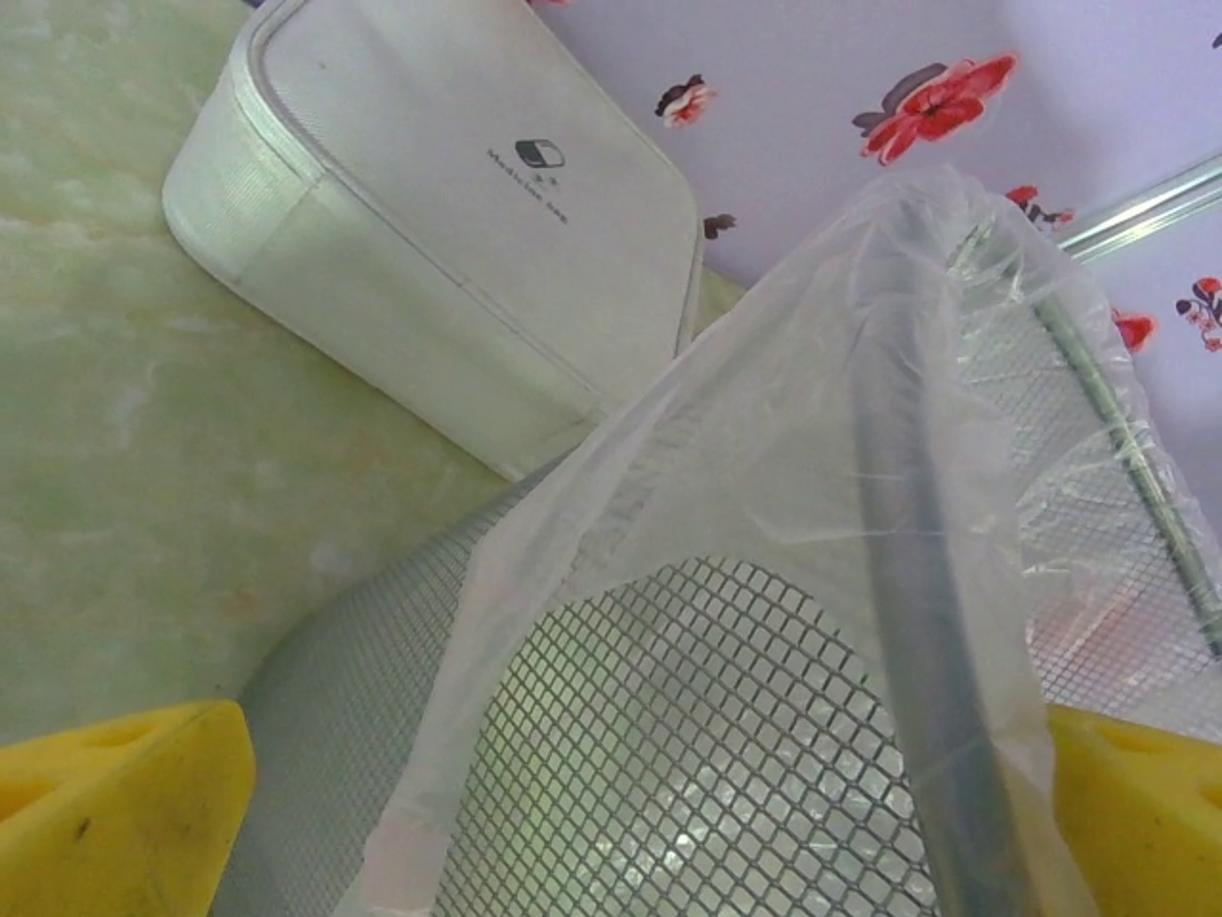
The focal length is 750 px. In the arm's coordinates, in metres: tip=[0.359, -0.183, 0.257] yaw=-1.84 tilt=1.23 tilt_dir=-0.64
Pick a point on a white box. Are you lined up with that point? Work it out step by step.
White box: pixel (405, 176)
Where the gripper would land if lowered vertically: (429, 740)
Error right in the image ≈ 0.011 m (as if seen from straight overhead; perspective puts the point's pixel left of the landing spot)
Error up in the image ≈ 0.244 m
Image right, in the arm's axes = (cos(yaw), sin(yaw)) = (cos(-1.84), sin(-1.84)) = (-0.266, -0.964)
Image up, in the arm's axes = (-sin(yaw), cos(yaw)) = (0.964, -0.266)
Move = error right × image right + error up × image up = 0.011 × (-0.266, -0.964) + 0.244 × (0.964, -0.266) = (0.232, -0.076) m
Target = tip + move = (0.359, -0.183) + (0.232, -0.076) = (0.591, -0.259) m
Distance to move = √(0.232² + (-0.076)²) = 0.244 m
Lined up (within 0.02 m)? 0.244 ≥ 0.02, so no
